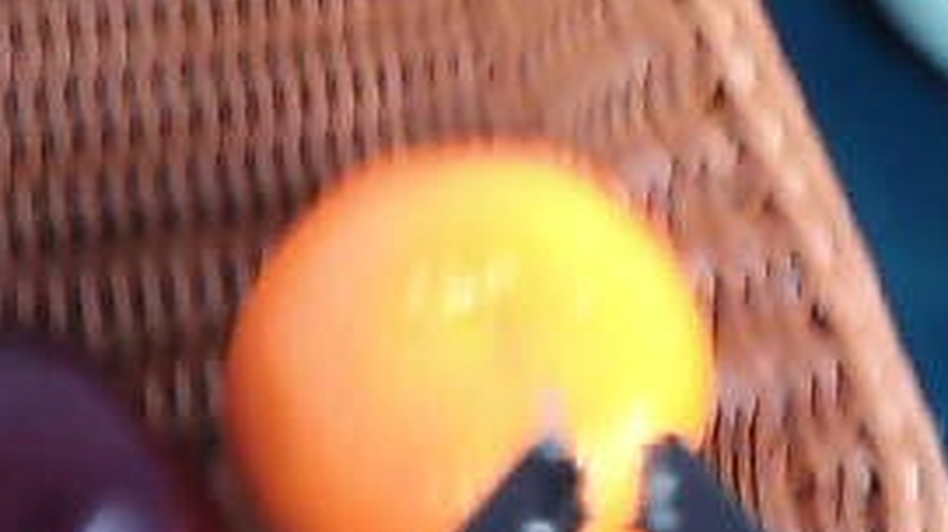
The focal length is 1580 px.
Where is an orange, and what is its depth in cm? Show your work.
Pixel: (474, 302)
Edge pixels: (230, 367), (712, 383)
Span in the image = √((712 − 230)² + (383 − 367)²) = 482 px
Actual span ≈ 7.5 cm
Depth = focal length × actual span ÷ span in the image = 1580 × 7.5 ÷ 482 = 24.6 cm
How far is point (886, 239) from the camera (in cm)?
33.9
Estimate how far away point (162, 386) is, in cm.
28.3
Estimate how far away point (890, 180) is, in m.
0.347
